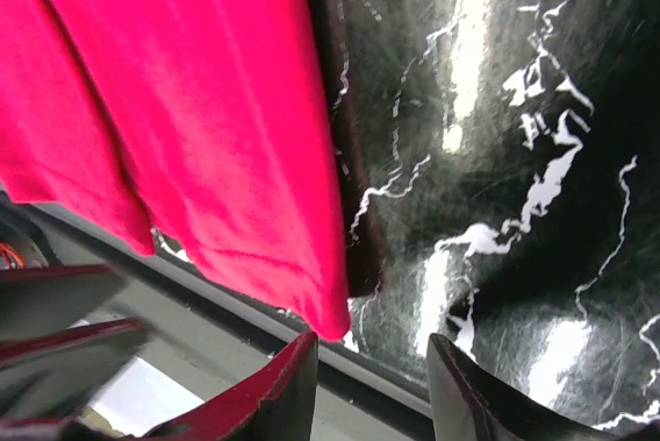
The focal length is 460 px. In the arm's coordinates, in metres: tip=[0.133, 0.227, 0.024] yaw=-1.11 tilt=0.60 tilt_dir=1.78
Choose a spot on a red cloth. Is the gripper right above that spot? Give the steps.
Red cloth: at (210, 107)
Where the gripper would land: (397, 312)
Gap right in the picture ~ -0.064 m
Gap up in the picture ~ 0.062 m
Picture right, in the arm's axes = (cos(yaw), sin(yaw)) = (cos(-1.11), sin(-1.11)) = (0.445, -0.896)
Picture up, in the arm's axes = (-sin(yaw), cos(yaw)) = (0.896, 0.445)
Move = gap right * picture right + gap up * picture up = -0.064 * (0.445, -0.896) + 0.062 * (0.896, 0.445) = (0.027, 0.085) m
New position = tip + move = (0.133, 0.227) + (0.027, 0.085) = (0.160, 0.312) m
Distance to move = sqrt(0.027**2 + 0.085**2) = 0.089 m
Lined up (within 0.02 m)? 0.089 >= 0.02, so no
